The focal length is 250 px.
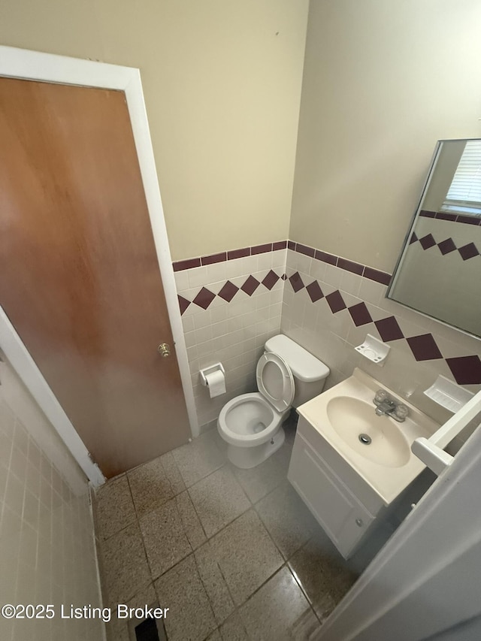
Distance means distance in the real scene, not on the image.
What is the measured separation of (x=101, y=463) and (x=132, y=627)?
718 mm

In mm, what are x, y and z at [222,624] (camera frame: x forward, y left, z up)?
(1069, 77, -1324)

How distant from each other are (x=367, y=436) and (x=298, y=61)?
5.61ft

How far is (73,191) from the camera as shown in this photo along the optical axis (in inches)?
33.7

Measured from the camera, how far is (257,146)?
1.13 metres

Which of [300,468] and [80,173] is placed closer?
[80,173]

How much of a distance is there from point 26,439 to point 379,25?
2030 millimetres

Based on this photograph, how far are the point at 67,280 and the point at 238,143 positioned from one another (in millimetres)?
926

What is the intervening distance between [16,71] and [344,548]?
83.8 inches

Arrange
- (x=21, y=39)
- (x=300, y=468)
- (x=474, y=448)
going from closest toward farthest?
(x=474, y=448) → (x=21, y=39) → (x=300, y=468)

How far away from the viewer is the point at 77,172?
2.76 feet

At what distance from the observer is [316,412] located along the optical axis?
113 centimetres

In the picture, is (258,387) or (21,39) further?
(258,387)

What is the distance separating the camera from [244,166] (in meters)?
1.14

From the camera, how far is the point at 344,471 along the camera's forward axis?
998 millimetres

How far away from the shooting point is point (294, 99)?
112 centimetres

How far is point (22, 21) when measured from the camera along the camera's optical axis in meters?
0.66

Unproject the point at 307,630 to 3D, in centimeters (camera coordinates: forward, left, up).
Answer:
(105, -28, -132)

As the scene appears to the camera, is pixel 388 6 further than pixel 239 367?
No

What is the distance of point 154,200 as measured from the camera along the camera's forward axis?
3.27ft

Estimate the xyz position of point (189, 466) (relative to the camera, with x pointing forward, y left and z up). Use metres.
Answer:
(1.64, 0.34, -0.97)

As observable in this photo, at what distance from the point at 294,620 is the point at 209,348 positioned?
1.30 metres

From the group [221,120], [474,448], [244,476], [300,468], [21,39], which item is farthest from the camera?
[244,476]
